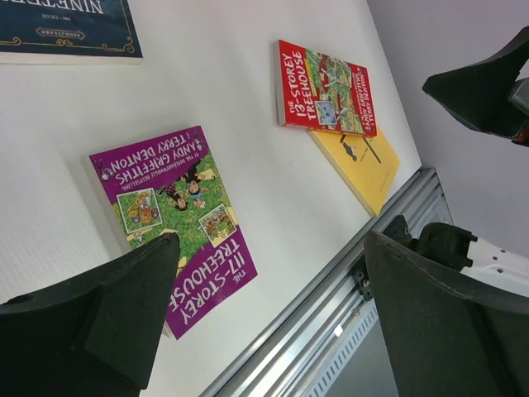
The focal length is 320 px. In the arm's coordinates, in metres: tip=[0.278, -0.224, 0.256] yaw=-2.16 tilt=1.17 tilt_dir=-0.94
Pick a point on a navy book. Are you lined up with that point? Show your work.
Navy book: at (41, 31)
Going straight down, the gripper lands at: (129, 250)
Offset right in the picture ≈ -0.097 m
Offset up in the picture ≈ 0.194 m
Picture right, in the arm's axes = (cos(yaw), sin(yaw)) = (cos(-2.16), sin(-2.16)) = (-0.556, -0.831)
Picture up, in the arm's axes = (-sin(yaw), cos(yaw)) = (0.831, -0.556)
Move = offset right × picture right + offset up × picture up = -0.097 × (-0.556, -0.831) + 0.194 × (0.831, -0.556) = (0.215, -0.027) m
Goal = tip + move = (0.278, -0.224) + (0.215, -0.027) = (0.493, -0.251) m
Length of the move = √(0.215² + (-0.027)²) = 0.217 m
Lined up (within 0.02 m)? 0.217 ≥ 0.02, so no
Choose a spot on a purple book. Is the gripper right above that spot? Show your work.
Purple book: at (162, 184)
Going straight down, the gripper lands at: (129, 250)
Offset right in the picture ≈ 0.022 m
Offset up in the picture ≈ 0.069 m
Picture right, in the arm's axes = (cos(yaw), sin(yaw)) = (cos(-2.16), sin(-2.16)) = (-0.556, -0.831)
Picture up, in the arm's axes = (-sin(yaw), cos(yaw)) = (0.831, -0.556)
Move = offset right × picture right + offset up × picture up = 0.022 × (-0.556, -0.831) + 0.069 × (0.831, -0.556) = (0.045, -0.057) m
Goal = tip + move = (0.278, -0.224) + (0.045, -0.057) = (0.323, -0.281) m
Length of the move = √(0.045² + (-0.057)²) = 0.073 m
Lined up (within 0.02 m)? 0.073 ≥ 0.02, so no
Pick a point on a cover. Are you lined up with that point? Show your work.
Cover: at (324, 91)
Going straight down, the gripper lands at: (129, 250)
Offset right in the picture ≈ 0.274 m
Offset up in the picture ≈ 0.255 m
Picture right, in the arm's axes = (cos(yaw), sin(yaw)) = (cos(-2.16), sin(-2.16)) = (-0.556, -0.831)
Picture up, in the arm's axes = (-sin(yaw), cos(yaw)) = (0.831, -0.556)
Move = offset right × picture right + offset up × picture up = 0.274 × (-0.556, -0.831) + 0.255 × (0.831, -0.556) = (0.060, -0.369) m
Goal = tip + move = (0.278, -0.224) + (0.060, -0.369) = (0.338, -0.593) m
Length of the move = √(0.060² + (-0.369)²) = 0.374 m
Lined up (within 0.02 m)? 0.374 ≥ 0.02, so no
